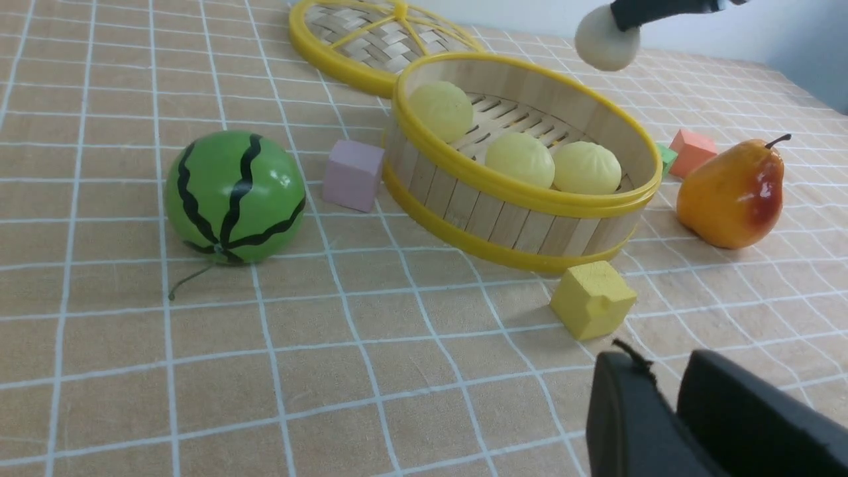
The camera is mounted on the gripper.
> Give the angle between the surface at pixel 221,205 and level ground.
60 deg.
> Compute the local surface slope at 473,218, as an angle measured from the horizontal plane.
89 deg.
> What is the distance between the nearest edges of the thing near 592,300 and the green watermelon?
0.166 meters.
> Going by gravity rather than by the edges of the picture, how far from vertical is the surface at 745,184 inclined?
39 deg.
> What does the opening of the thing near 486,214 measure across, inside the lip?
0.207 meters.
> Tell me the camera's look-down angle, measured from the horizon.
38 deg.
